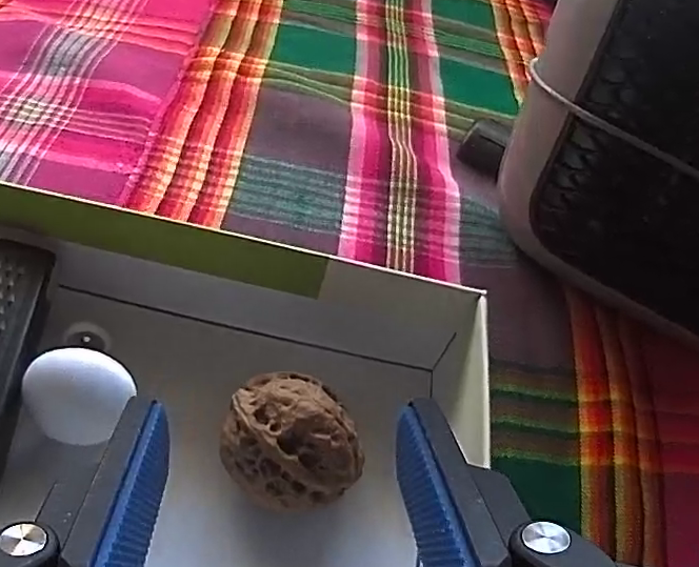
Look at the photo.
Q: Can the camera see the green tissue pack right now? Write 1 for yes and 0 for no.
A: 0
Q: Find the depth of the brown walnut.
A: The brown walnut appears at a camera distance of 12.5 centimetres.
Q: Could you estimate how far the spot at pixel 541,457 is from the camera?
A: The z-distance from the camera to the spot at pixel 541,457 is 16.5 centimetres.
